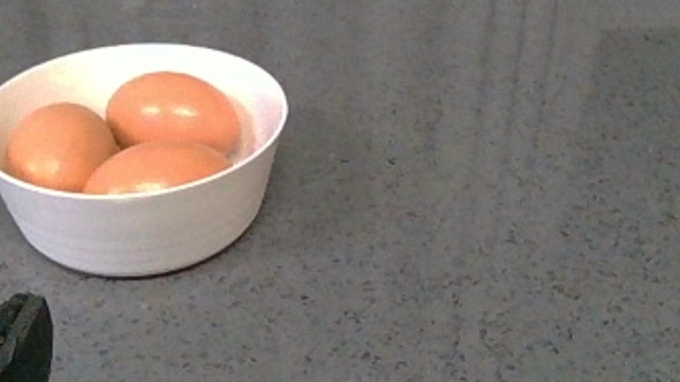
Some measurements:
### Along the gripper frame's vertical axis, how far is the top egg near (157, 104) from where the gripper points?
down 3.3in

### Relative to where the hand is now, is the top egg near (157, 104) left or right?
left

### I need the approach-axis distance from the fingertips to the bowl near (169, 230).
around 5.7in

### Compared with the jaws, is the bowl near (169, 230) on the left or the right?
left

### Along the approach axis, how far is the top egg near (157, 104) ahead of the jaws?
around 8.5in

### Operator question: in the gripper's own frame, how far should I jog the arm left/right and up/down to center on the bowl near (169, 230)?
left 2.1in, down 3.7in

